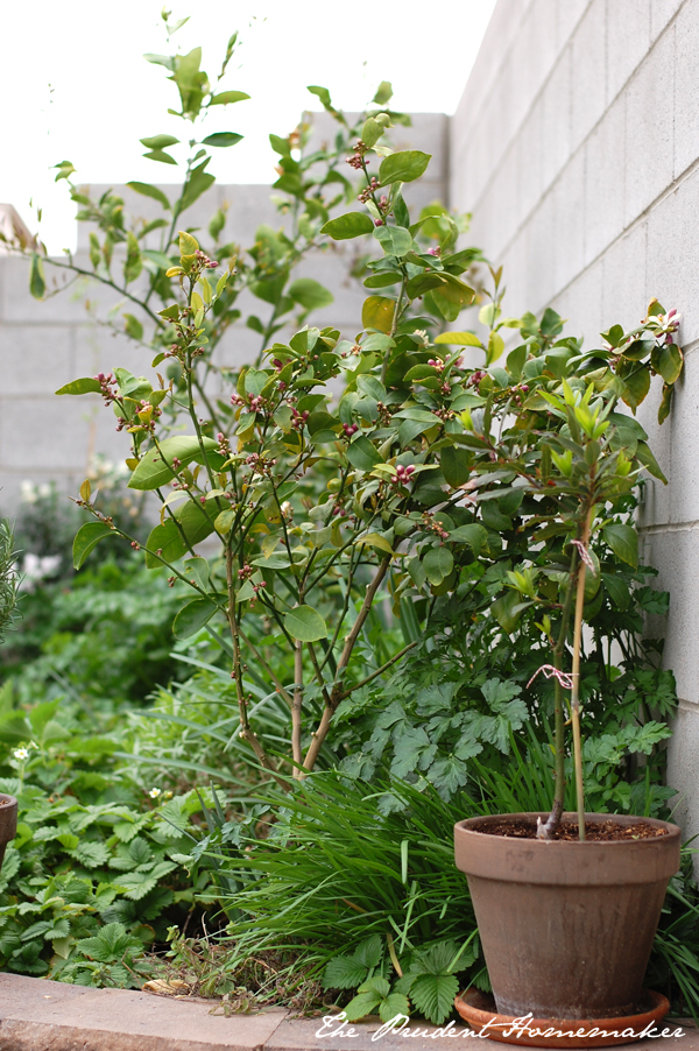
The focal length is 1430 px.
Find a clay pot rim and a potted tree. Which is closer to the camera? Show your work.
Clay pot rim: at (571, 816), depth ≈ 194.5 cm
Potted tree: at (577, 860), depth ≈ 173.9 cm
Comparison: 173.9 < 194.5
Closer: potted tree
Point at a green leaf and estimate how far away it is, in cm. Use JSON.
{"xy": [163, 460], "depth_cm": 215.1}
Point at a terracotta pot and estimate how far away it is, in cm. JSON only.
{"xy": [566, 916], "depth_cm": 175.3}
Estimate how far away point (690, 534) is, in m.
2.084
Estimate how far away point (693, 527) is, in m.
2.073
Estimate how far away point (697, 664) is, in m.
2.033
